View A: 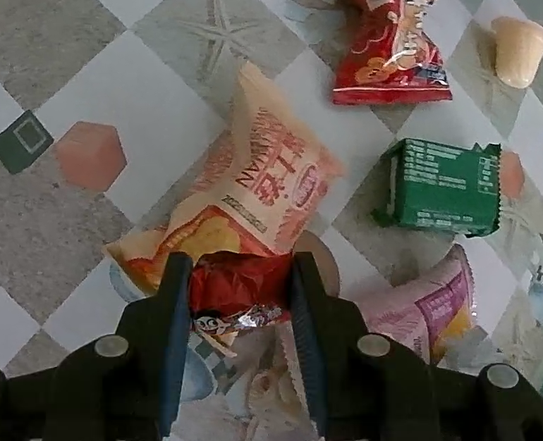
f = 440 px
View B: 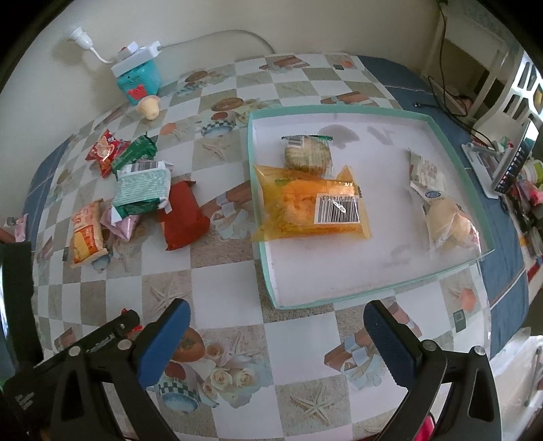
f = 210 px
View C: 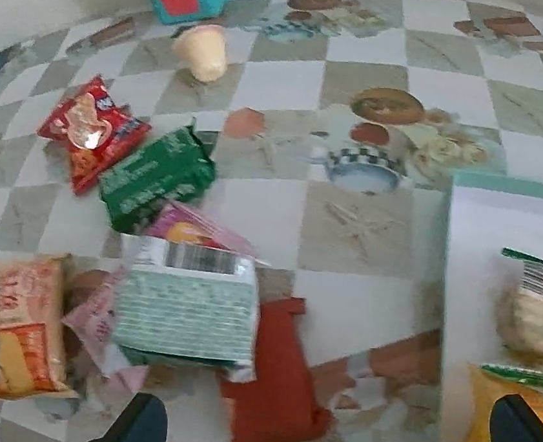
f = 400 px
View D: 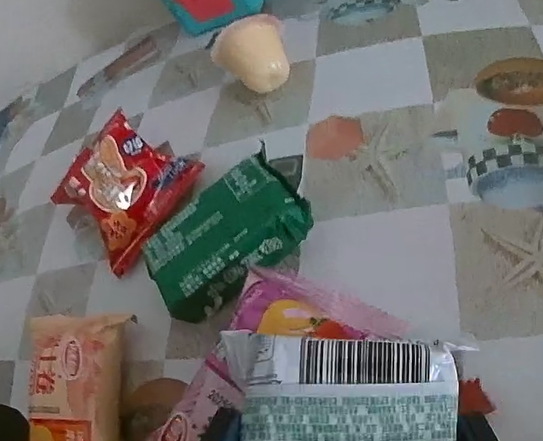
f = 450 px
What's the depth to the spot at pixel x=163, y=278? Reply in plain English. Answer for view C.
The estimated depth of the spot at pixel x=163, y=278 from the camera is 16.8 cm.
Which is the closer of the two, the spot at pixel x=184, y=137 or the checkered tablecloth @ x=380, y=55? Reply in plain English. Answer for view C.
Measured from the camera, the closer of the spot at pixel x=184, y=137 and the checkered tablecloth @ x=380, y=55 is the spot at pixel x=184, y=137.
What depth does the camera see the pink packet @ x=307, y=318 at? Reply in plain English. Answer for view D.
The depth of the pink packet @ x=307, y=318 is 15.0 cm.
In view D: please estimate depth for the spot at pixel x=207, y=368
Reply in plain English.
The depth of the spot at pixel x=207, y=368 is 14.8 cm.
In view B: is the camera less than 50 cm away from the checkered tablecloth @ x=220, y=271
Yep.
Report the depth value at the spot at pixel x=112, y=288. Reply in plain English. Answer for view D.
The spot at pixel x=112, y=288 has a depth from the camera of 24.3 cm.
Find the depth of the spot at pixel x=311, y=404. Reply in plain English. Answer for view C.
The spot at pixel x=311, y=404 is at a depth of 16.4 cm.
